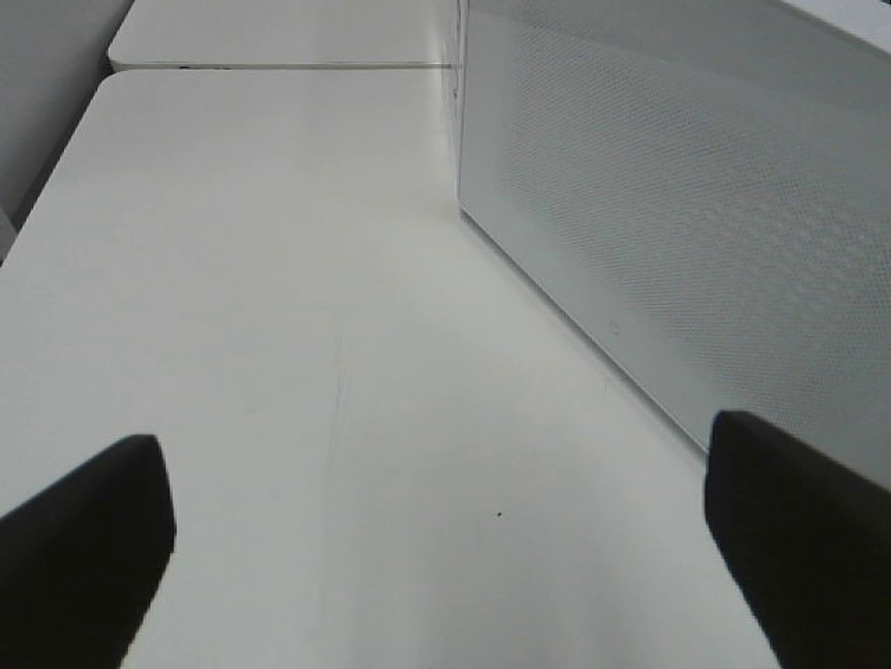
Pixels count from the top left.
How far must the end effector move forward until its tips are level with the white microwave located at <675, 160> in centimetres? A rough figure will do. Leave out the unit. 23
I'm trying to aim at the white microwave located at <675, 160> — tell me the sideways and up/down shift. Report lengths in centimetres. A rough figure will do. Leave out the unit. Positive means left and down. (-11, -2)
